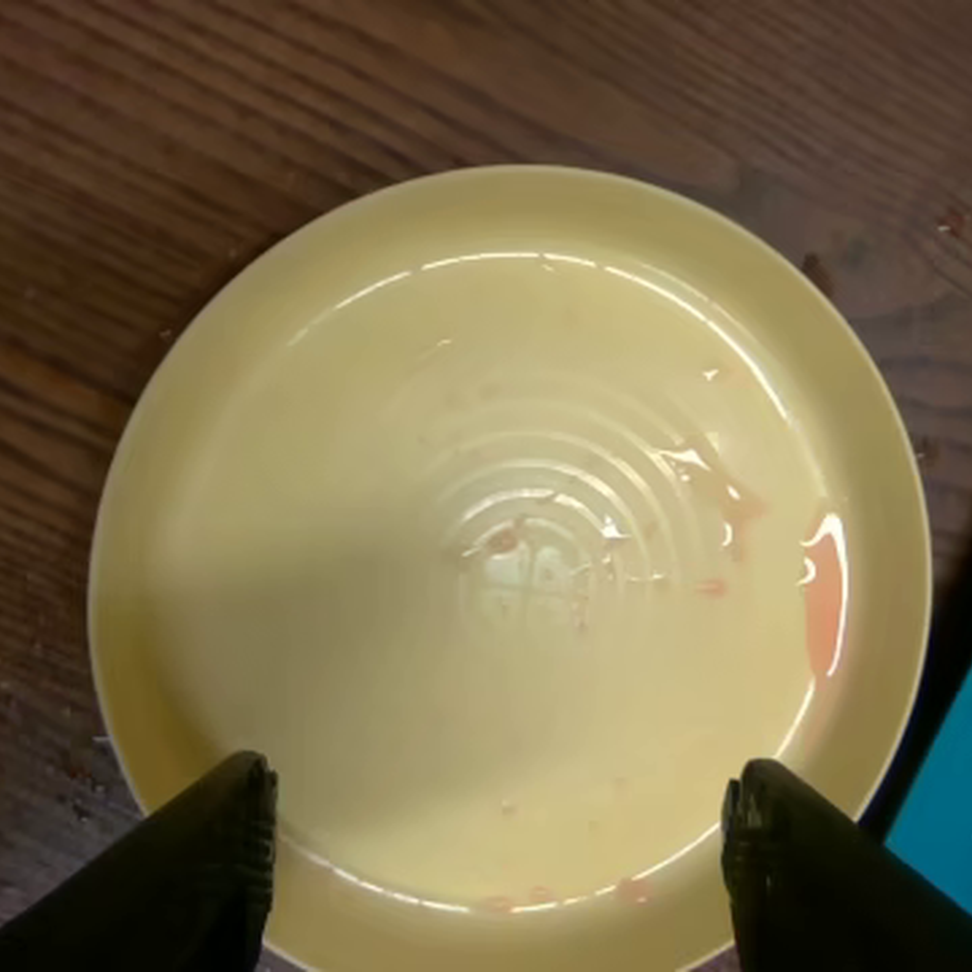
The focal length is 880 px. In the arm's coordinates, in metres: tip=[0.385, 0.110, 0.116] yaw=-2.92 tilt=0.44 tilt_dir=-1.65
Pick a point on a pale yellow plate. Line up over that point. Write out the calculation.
Pale yellow plate: pixel (511, 538)
Spot straight below the gripper: (433, 610)
Offset right in the picture ≈ 0.019 m
Offset up in the picture ≈ 0.017 m
Picture right, in the arm's axes = (cos(yaw), sin(yaw)) = (cos(-2.92), sin(-2.92)) = (-0.976, -0.220)
Picture up, in the arm's axes = (-sin(yaw), cos(yaw)) = (0.220, -0.976)
Move = offset right * picture right + offset up * picture up = 0.019 * (-0.976, -0.220) + 0.017 * (0.220, -0.976) = (-0.015, -0.021) m
New position = tip + move = (0.385, 0.110) + (-0.015, -0.021) = (0.370, 0.089) m
Length of the move = sqrt((-0.015)^2 + (-0.021)^2) = 0.026 m
Lined up to begin with (within 0.02 m)? 0.026 >= 0.02, so no
